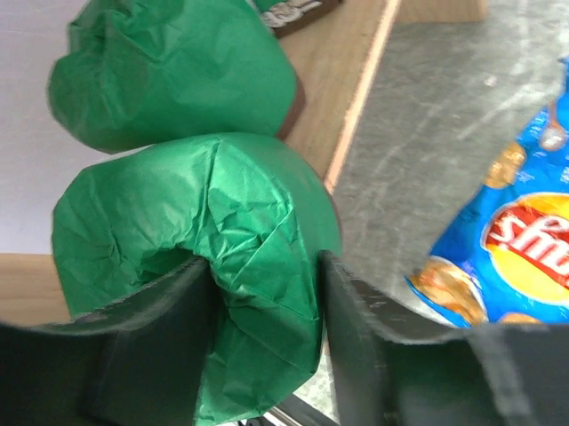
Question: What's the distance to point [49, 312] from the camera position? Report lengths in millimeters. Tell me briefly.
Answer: Point [49, 312] is at a depth of 247 mm.

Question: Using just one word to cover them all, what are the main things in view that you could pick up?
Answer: Packages

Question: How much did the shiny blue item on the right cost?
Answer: I can't tell its price from this photo.

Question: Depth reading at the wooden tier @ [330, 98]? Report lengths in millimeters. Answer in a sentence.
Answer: Measured from the camera, the wooden tier @ [330, 98] is 235 mm away.

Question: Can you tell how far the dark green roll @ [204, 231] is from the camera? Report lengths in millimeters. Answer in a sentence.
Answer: The image puts the dark green roll @ [204, 231] at a depth of 114 mm.

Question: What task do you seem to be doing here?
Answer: Moving a green package at a wooden shelf

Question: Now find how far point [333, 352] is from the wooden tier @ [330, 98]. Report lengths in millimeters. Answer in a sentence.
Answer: The distance from the wooden tier @ [330, 98] to point [333, 352] is 176 mm.

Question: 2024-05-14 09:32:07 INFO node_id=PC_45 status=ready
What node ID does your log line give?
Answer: The node ID in the log line is PC_45.

